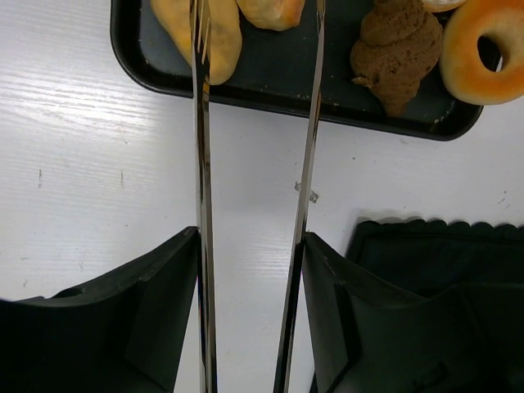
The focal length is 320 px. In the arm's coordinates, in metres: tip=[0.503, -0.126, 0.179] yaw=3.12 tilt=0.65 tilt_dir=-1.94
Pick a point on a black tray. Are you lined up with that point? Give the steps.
Black tray: pixel (270, 86)
Spot straight below the gripper: (212, 171)
Error right in the image ~ 0.053 m
Error up in the image ~ 0.075 m
Image right, in the arm's axes = (cos(yaw), sin(yaw)) = (cos(3.12), sin(3.12)) = (-1.000, 0.022)
Image up, in the arm's axes = (-sin(yaw), cos(yaw)) = (-0.022, -1.000)
Move = error right * image right + error up * image up = 0.053 * (-1.000, 0.022) + 0.075 * (-0.022, -1.000) = (-0.055, -0.074) m
Target = tip + move = (0.503, -0.126) + (-0.055, -0.074) = (0.448, -0.200) m
Distance to move = sqrt((-0.055)**2 + (-0.074)**2) = 0.092 m
Lined up (within 0.02 m)? 0.092 >= 0.02, so no
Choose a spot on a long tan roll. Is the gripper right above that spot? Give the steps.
Long tan roll: pixel (222, 37)
Spot straight below the gripper: (212, 171)
Error right in the image ~ 0.006 m
Error up in the image ~ 0.106 m
Image right, in the arm's axes = (cos(yaw), sin(yaw)) = (cos(3.12), sin(3.12)) = (-1.000, 0.022)
Image up, in the arm's axes = (-sin(yaw), cos(yaw)) = (-0.022, -1.000)
Move = error right * image right + error up * image up = 0.006 * (-1.000, 0.022) + 0.106 * (-0.022, -1.000) = (-0.008, -0.106) m
Target = tip + move = (0.503, -0.126) + (-0.008, -0.106) = (0.495, -0.232) m
Distance to move = sqrt((-0.008)**2 + (-0.106)**2) = 0.106 m
Lined up (within 0.02 m)? 0.106 >= 0.02, so no
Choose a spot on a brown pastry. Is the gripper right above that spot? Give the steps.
Brown pastry: pixel (397, 49)
Spot straight below the gripper: (212, 171)
Error right in the image ~ 0.139 m
Error up in the image ~ 0.102 m
Image right, in the arm's axes = (cos(yaw), sin(yaw)) = (cos(3.12), sin(3.12)) = (-1.000, 0.022)
Image up, in the arm's axes = (-sin(yaw), cos(yaw)) = (-0.022, -1.000)
Move = error right * image right + error up * image up = 0.139 * (-1.000, 0.022) + 0.102 * (-0.022, -1.000) = (-0.141, -0.099) m
Target = tip + move = (0.503, -0.126) + (-0.141, -0.099) = (0.362, -0.225) m
Distance to move = sqrt((-0.141)**2 + (-0.099)**2) = 0.172 m
Lined up (within 0.02 m)? 0.172 >= 0.02, so no
